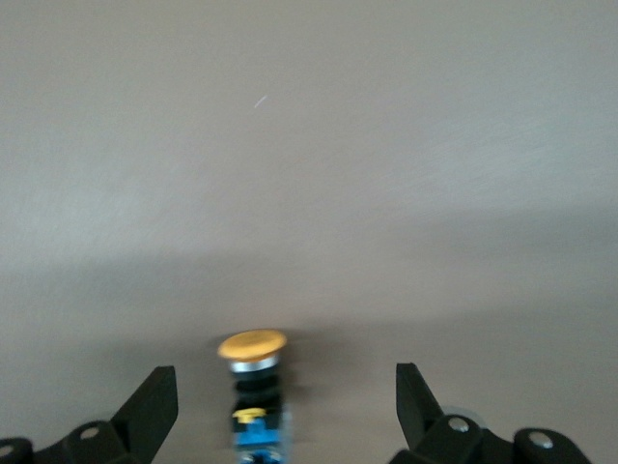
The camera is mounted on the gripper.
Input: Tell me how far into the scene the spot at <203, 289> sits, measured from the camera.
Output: Roughly 9.8 inches.
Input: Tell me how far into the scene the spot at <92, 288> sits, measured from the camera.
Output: Roughly 10.0 inches.
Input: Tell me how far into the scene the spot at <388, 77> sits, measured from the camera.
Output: Roughly 9.5 inches.
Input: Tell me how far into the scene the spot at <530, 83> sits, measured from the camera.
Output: Roughly 9.4 inches.
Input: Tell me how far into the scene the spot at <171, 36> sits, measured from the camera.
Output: Roughly 9.6 inches.
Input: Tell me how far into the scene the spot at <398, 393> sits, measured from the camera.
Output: Roughly 5.7 inches.
